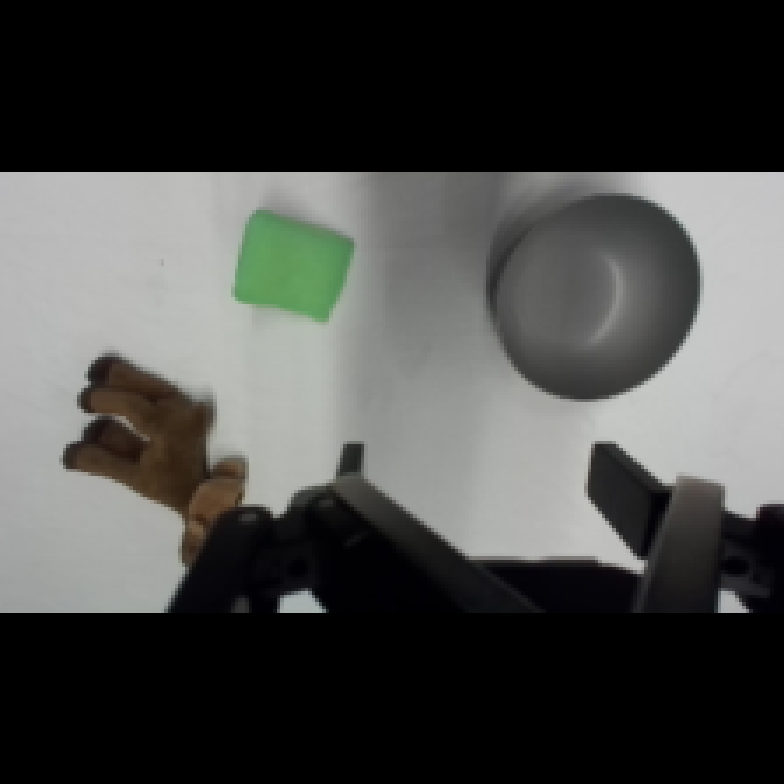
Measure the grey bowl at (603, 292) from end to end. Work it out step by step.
Actual size ≈ 17.4 cm
Edge pixels: (532, 230), (666, 363)
Size in pixels = √((666 - 532)² + (363 - 230)²) = 189 px
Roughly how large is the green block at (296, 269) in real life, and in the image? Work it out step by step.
Actual size ≈ 9.3 cm
Edge pixels: (243, 254), (344, 283)
Size in pixels = √((344 - 243)² + (283 - 254)²) = 105 px
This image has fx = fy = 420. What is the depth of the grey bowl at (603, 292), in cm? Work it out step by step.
Distance = focal length · actual size / size in pixels = 420 · 17.4 / 189 = 38.7 cm
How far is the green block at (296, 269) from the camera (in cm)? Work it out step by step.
Distance = focal length · actual size / size in pixels = 420 · 9.3 / 105 = 37.2 cm
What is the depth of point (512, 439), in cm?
46.7
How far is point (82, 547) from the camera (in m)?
0.498
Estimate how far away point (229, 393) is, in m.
0.445
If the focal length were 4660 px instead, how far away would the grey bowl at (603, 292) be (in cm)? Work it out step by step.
Distance = focal length · actual size / size in pixels = 4660 · 17.4 / 189 = 429.0 cm
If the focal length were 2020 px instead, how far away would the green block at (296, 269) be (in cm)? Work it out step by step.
Distance = focal length · actual size / size in pixels = 2020 · 9.3 / 105 = 178.9 cm
